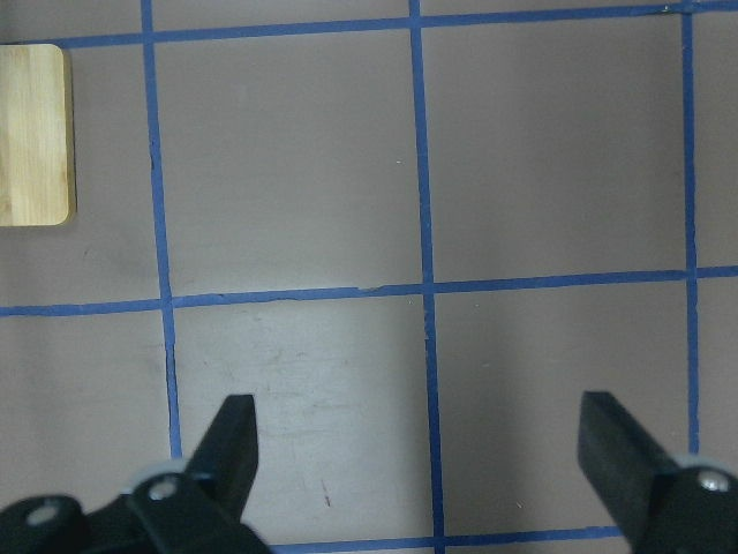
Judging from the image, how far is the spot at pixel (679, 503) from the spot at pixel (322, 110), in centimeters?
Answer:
The distance is about 44.6 centimeters.
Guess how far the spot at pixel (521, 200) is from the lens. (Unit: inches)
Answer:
I'd say 19.2 inches.
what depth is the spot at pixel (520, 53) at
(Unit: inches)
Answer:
The depth is 18.9 inches.
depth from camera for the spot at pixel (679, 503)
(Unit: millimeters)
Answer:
About 93 millimeters.
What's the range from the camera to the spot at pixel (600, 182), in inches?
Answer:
Roughly 19.1 inches from the viewpoint.
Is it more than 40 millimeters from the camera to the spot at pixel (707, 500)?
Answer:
yes
